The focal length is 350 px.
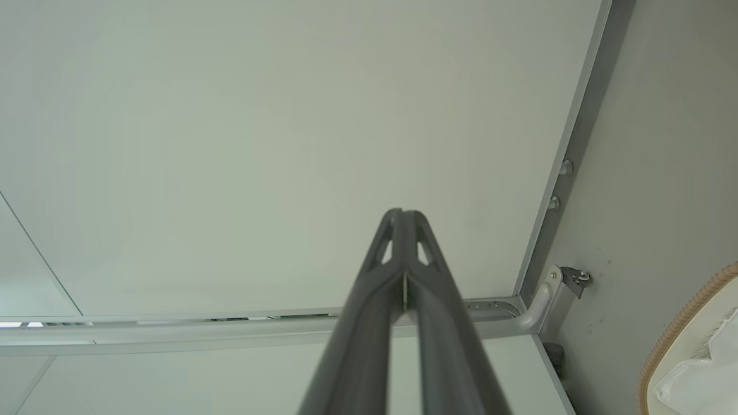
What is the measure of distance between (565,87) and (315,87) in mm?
477

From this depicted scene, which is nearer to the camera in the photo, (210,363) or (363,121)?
(363,121)

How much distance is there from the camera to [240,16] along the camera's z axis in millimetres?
554

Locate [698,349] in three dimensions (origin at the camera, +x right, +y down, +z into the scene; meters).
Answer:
(0.384, 0.167, 0.372)

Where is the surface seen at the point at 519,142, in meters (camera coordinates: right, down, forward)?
(0.315, -0.135, 0.698)

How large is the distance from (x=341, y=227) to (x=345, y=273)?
0.14 meters

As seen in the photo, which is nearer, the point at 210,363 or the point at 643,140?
the point at 643,140

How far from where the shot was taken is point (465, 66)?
1.999ft

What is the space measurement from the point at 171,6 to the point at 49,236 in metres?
0.57

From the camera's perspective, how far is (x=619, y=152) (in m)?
0.63

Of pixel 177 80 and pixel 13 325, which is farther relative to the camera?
pixel 13 325

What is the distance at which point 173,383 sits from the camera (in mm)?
747

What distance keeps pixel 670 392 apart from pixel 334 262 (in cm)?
65.5

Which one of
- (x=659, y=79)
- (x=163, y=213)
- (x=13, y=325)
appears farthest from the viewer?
(x=13, y=325)

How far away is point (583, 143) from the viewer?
2.405 ft

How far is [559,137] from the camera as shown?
693 mm

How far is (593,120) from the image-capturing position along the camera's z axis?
0.70m

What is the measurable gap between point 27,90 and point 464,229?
0.88m

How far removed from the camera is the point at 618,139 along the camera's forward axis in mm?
628

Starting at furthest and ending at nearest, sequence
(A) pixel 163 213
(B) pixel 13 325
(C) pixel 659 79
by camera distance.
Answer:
(B) pixel 13 325 > (A) pixel 163 213 > (C) pixel 659 79

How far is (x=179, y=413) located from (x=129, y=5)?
2.401 feet

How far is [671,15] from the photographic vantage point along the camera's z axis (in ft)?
1.60

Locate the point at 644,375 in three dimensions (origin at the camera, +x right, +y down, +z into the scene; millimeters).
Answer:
(344, 211, 409)
